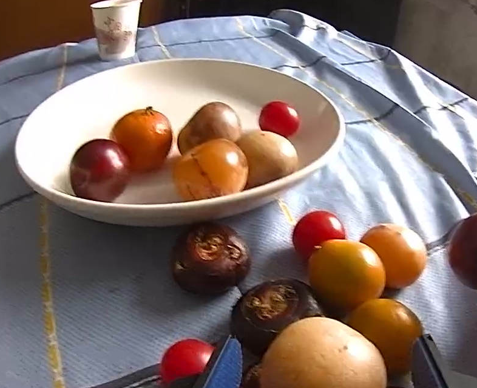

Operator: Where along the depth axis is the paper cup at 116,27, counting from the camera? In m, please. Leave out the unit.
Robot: 0.475
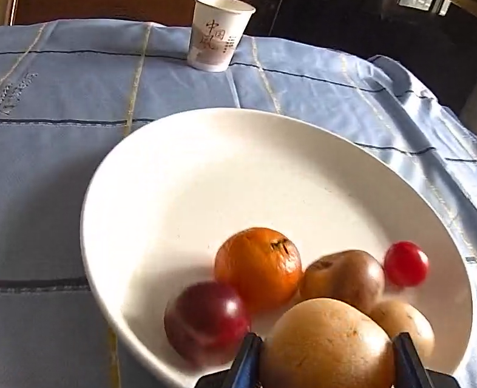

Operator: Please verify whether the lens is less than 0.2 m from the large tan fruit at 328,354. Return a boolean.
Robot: true
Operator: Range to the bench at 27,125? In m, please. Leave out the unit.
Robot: 0.292
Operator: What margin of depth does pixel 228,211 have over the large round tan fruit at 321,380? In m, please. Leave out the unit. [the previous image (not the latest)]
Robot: 0.102
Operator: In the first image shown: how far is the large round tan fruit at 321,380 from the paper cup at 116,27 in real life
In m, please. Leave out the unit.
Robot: 0.516
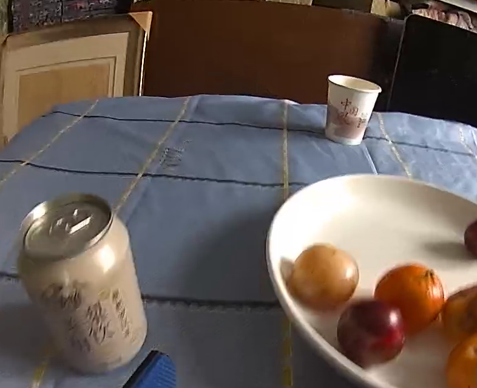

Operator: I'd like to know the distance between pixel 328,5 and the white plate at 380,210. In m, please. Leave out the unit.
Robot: 1.190
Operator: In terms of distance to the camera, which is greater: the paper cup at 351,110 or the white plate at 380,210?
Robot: paper cup
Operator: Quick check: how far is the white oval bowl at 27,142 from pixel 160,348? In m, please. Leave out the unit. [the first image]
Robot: 0.187
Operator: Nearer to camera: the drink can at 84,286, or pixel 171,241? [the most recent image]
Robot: drink can at 84,286
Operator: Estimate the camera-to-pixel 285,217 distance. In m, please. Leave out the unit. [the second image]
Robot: 0.268
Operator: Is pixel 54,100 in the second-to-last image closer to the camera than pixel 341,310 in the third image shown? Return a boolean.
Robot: false
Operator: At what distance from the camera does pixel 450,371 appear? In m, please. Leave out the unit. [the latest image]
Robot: 0.163
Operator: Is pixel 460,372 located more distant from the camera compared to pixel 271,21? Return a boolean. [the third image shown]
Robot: false
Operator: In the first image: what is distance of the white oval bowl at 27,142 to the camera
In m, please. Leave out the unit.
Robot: 0.250
